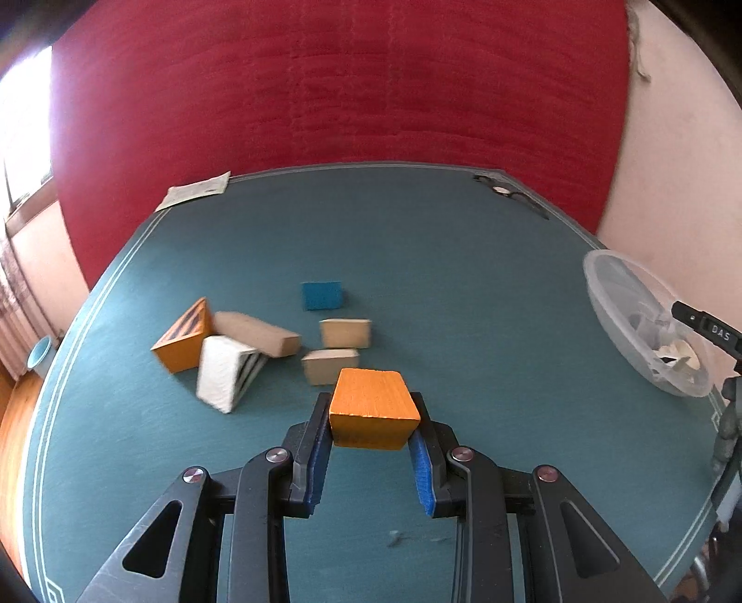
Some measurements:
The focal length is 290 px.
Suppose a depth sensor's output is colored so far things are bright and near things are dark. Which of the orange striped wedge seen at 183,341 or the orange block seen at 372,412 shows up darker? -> the orange block
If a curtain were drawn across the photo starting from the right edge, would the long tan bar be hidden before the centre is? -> no
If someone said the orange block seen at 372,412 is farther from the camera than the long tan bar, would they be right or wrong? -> wrong
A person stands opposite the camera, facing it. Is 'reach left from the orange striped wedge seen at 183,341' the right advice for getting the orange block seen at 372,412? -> yes
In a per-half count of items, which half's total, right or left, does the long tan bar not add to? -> right
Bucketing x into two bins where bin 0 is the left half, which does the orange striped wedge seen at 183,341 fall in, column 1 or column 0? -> column 0
